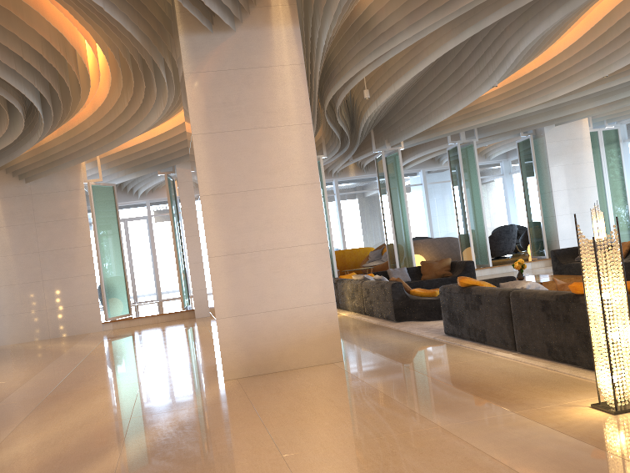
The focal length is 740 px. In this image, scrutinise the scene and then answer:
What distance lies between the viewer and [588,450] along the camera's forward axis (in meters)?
3.72

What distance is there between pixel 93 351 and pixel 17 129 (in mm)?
3754

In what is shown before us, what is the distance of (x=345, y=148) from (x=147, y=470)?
14.2m

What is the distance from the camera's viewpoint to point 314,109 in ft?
44.0

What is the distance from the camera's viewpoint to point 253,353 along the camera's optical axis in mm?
7502

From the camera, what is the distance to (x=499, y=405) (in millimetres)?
4912

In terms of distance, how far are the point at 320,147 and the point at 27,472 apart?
590 inches

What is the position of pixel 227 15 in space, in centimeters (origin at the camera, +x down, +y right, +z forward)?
(-219, -86, 735)

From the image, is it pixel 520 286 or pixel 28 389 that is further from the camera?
pixel 28 389

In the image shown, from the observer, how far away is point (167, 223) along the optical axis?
79.9 feet

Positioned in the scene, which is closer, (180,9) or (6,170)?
(180,9)

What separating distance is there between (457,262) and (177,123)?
6190 millimetres

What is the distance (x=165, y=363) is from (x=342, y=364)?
296 centimetres

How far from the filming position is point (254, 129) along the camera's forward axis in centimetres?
760

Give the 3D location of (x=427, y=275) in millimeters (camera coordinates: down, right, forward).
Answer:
(784, 2240, 14748)

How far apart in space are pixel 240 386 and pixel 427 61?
5.48 metres

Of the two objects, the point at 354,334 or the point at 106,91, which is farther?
the point at 106,91

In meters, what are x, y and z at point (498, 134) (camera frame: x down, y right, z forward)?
(-2.70, 4.88, 19.63)

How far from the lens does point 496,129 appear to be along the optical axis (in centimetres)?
1852

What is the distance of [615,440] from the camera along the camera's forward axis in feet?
12.6

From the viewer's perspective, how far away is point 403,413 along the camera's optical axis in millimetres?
5037

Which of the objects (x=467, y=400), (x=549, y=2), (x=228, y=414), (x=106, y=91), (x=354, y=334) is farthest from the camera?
(x=106, y=91)

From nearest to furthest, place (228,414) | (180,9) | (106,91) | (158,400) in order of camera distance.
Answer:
(228,414)
(158,400)
(180,9)
(106,91)
